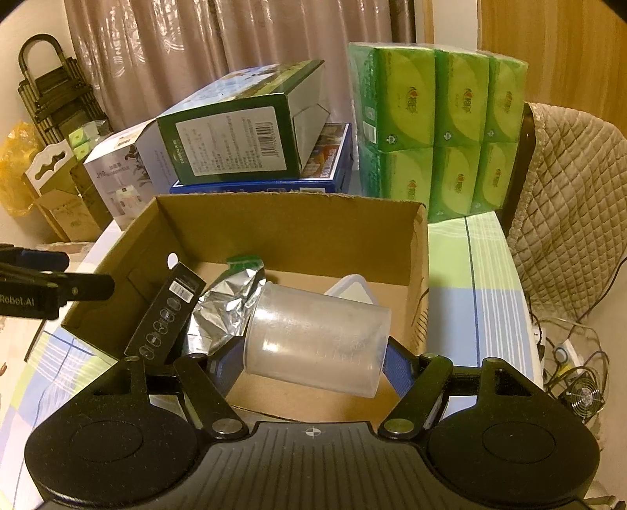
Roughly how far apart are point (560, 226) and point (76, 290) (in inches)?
28.88

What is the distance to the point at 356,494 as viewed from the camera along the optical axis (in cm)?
3.9

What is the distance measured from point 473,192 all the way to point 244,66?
121.6 cm

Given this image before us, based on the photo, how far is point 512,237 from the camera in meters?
0.491

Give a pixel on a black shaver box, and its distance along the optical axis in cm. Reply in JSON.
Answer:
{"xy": [167, 314], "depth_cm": 29.0}

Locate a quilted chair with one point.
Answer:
(568, 195)

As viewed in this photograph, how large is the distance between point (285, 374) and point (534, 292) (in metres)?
0.721

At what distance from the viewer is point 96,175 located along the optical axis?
16.64 inches

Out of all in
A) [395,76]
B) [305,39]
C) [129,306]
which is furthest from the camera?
[305,39]

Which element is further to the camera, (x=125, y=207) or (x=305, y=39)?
(x=305, y=39)

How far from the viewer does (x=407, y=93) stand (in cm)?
28.2

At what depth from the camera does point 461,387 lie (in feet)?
0.266

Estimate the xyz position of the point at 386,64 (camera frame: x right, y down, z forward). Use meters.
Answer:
(0.080, -0.227, 0.255)

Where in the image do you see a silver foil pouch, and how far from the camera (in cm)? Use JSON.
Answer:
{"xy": [223, 306], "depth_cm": 32.7}

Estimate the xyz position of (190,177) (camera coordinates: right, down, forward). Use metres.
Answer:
(-0.190, -0.146, 0.411)

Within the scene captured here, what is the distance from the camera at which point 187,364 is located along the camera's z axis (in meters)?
0.086

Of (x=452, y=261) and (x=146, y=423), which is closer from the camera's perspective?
(x=146, y=423)

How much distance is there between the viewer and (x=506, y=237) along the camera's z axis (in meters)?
0.507

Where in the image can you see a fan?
(579, 396)

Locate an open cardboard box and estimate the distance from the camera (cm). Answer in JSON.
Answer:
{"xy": [290, 219], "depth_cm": 32.0}

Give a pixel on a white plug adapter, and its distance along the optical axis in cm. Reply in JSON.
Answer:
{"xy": [350, 288], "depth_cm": 30.1}

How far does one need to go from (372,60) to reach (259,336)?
302 millimetres

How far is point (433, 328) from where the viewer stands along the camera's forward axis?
12.39 inches
